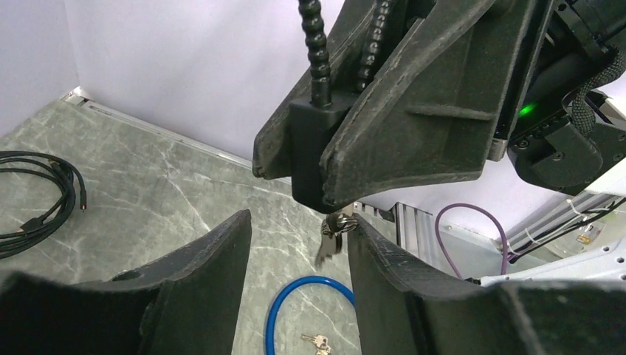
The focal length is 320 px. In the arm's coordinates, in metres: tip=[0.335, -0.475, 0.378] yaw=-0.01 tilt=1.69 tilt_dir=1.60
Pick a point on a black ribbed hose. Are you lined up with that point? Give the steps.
Black ribbed hose: at (318, 40)
Going straight down, the gripper lands at: (299, 216)
Error right in the image ≈ -0.022 m, after correcting for the viewing angle (in raw pixels, the point is right of the landing spot)
Error up in the image ≈ -0.016 m, after correcting for the viewing angle (in raw pixels, the point is above the landing spot)
Image right, in the arm's axes = (cos(yaw), sin(yaw)) = (cos(-0.01), sin(-0.01)) = (1.000, -0.010)
Image up, in the arm's axes = (-sin(yaw), cos(yaw)) = (0.010, 1.000)
Move = error right * image right + error up * image up = -0.022 * (1.000, -0.010) + (-0.016) * (0.010, 1.000) = (-0.022, -0.016) m
Target = tip + move = (0.335, -0.475) + (-0.022, -0.016) = (0.313, -0.491) m
Distance to move = sqrt((-0.022)^2 + (-0.016)^2) = 0.027 m
Lined up (within 0.02 m)? 0.027 >= 0.02, so no
